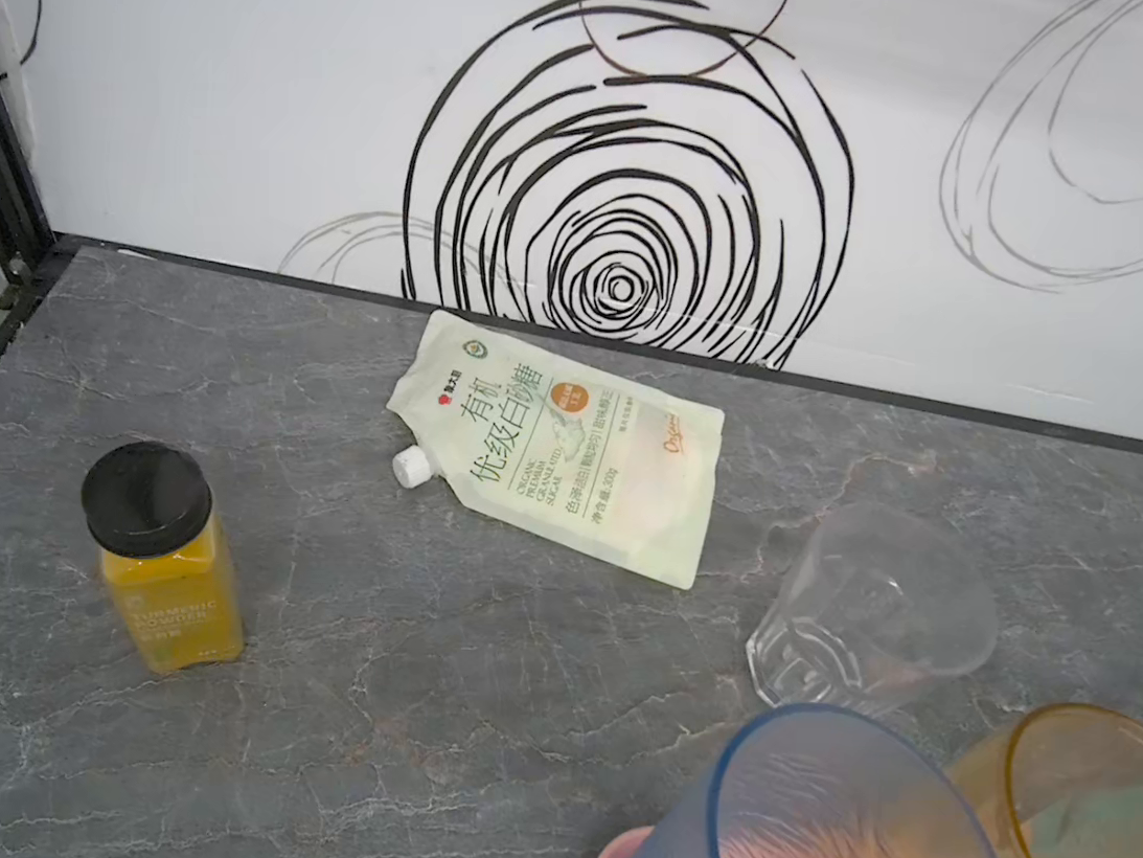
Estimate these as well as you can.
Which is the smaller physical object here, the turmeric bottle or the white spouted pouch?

the turmeric bottle

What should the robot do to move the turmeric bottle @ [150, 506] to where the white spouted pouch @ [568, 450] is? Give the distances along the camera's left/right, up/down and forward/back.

right by 17.2 cm / up by 3.5 cm / forward by 17.5 cm

